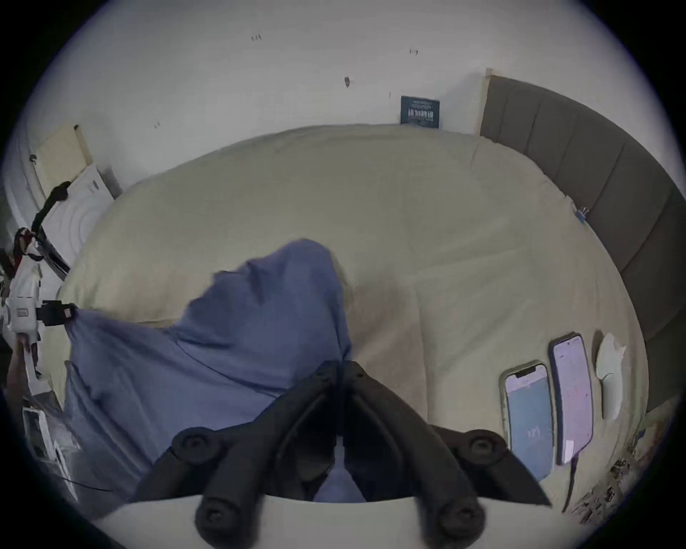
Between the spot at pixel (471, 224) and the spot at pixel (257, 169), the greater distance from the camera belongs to the spot at pixel (257, 169).
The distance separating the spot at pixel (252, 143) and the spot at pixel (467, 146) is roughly 29.0 inches.
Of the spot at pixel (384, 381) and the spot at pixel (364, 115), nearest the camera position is the spot at pixel (384, 381).
